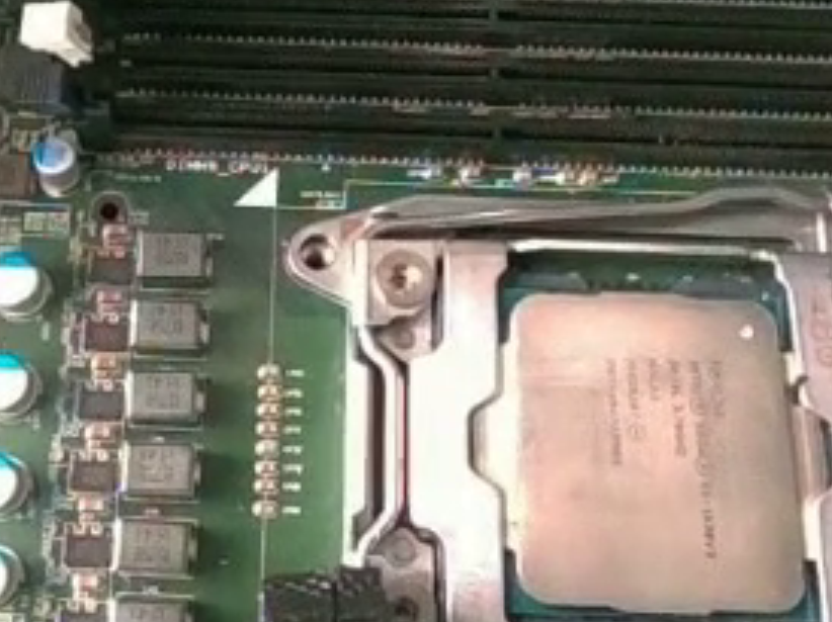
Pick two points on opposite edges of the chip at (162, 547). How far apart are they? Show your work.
Actual size ≈ 1.1 cm
Endpoints: (113, 547), (195, 547)
Size in the image = 195 − 113 = 82 px
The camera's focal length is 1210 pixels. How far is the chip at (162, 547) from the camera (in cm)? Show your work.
Distance = focal length × actual size / size in the image = 1210 × 1.1 / 82 = 16.2 cm
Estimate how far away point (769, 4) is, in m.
0.197
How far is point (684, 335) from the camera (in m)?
0.171
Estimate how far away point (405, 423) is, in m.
0.170
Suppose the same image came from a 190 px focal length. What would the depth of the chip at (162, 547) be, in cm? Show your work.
Distance = focal length × actual size / size in the image = 190 × 1.1 / 82 = 2.5 cm
